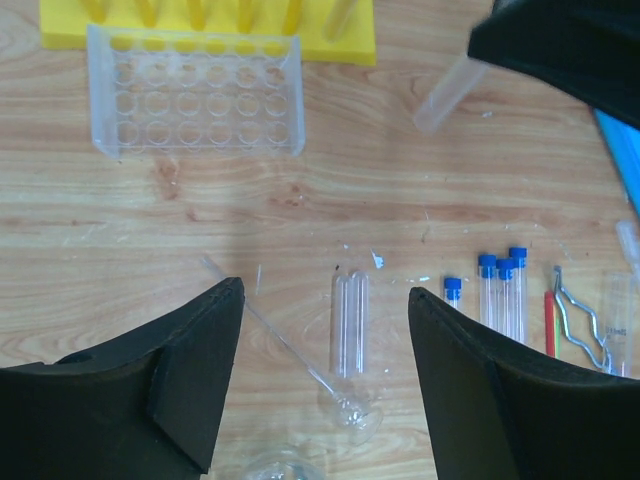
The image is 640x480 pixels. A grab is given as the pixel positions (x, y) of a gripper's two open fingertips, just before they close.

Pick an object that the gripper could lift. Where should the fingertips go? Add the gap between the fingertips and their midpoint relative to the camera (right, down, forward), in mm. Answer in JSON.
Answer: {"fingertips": [[431, 293], [468, 285]], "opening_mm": 33, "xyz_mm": [101, 38, 318]}

